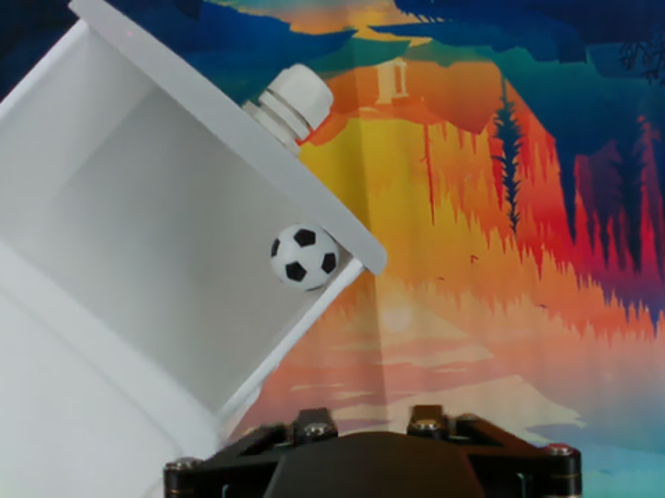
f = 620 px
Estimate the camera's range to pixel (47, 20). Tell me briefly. Pixel (47, 20) has a depth from the camera of 50.8cm.
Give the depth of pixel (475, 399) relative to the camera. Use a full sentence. From the look of it, pixel (475, 399) is 49.1cm from the camera.
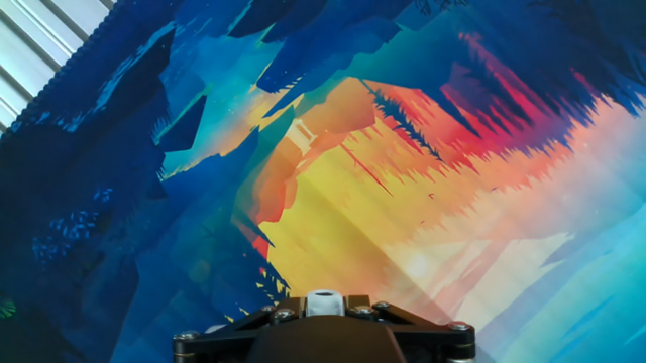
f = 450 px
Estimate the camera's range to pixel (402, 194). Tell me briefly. Pixel (402, 194) has a depth from the camera of 49.4cm.
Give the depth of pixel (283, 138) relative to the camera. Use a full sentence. From the look of it, pixel (283, 138) is 49.2cm from the camera.
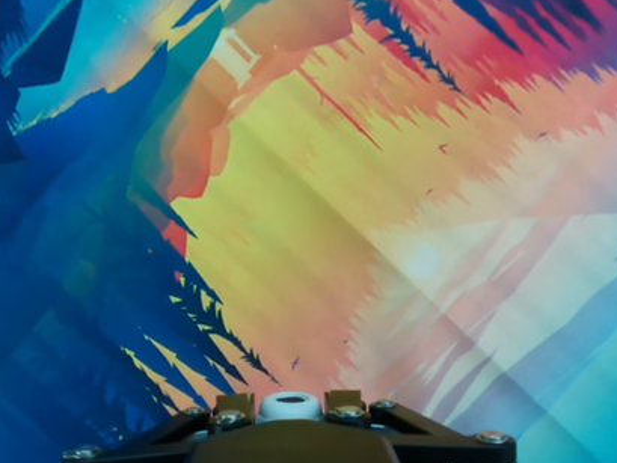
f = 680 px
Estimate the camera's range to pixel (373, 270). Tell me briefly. Pixel (373, 270) has a depth from the camera of 47.9cm.
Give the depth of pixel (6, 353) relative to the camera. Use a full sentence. From the look of it, pixel (6, 353) is 47.8cm from the camera.
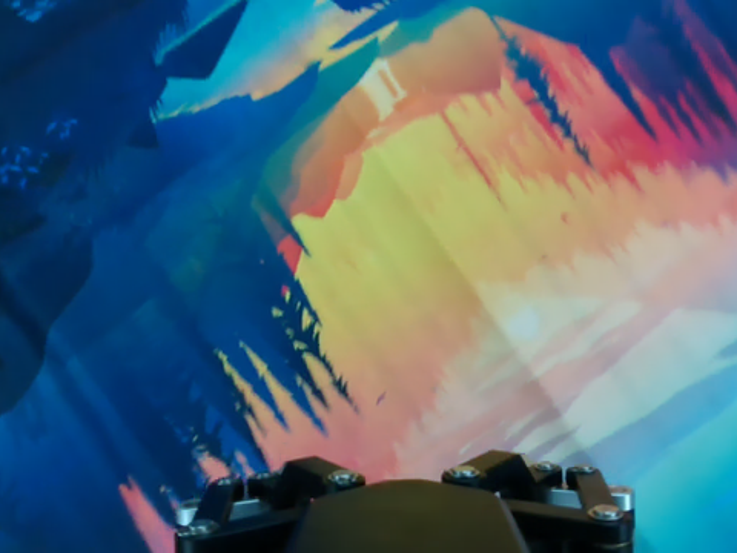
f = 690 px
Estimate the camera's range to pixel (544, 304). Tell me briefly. Pixel (544, 304) has a depth from the camera of 48.7cm.
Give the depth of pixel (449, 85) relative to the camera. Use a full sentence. From the look of it, pixel (449, 85) is 48.8cm from the camera.
